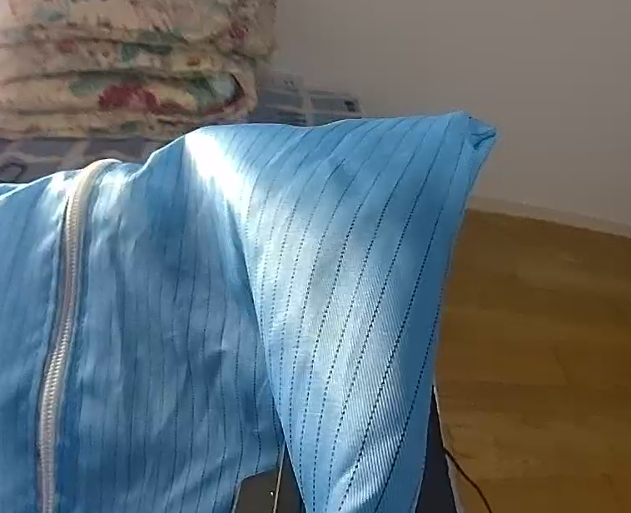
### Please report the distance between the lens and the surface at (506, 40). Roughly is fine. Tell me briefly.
About 1.3 m from the camera.

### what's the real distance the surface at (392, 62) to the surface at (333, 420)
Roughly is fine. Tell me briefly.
1.4 m or so.

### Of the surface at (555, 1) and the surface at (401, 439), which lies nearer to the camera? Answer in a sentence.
The closer one is the surface at (401, 439).

